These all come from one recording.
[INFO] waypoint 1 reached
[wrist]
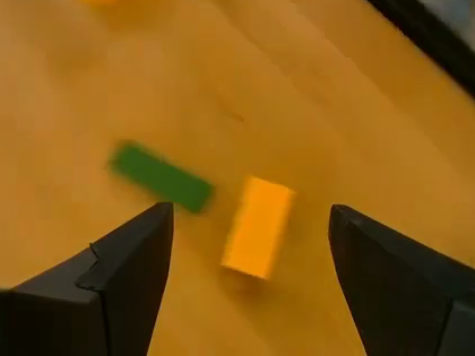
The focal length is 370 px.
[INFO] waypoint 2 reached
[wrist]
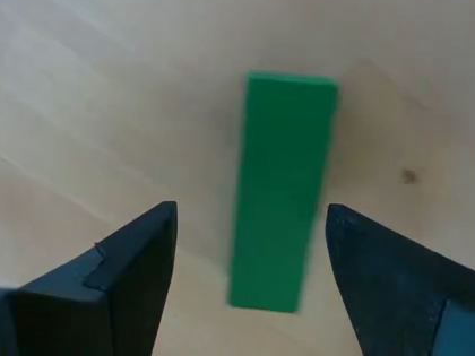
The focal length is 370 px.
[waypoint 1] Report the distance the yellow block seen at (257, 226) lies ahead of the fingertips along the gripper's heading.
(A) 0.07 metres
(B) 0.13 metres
B
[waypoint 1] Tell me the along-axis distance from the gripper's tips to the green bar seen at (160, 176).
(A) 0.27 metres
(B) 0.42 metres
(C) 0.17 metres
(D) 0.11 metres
C
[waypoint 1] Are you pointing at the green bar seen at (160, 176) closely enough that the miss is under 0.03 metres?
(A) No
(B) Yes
A
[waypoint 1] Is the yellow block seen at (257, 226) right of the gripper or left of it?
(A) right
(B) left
A
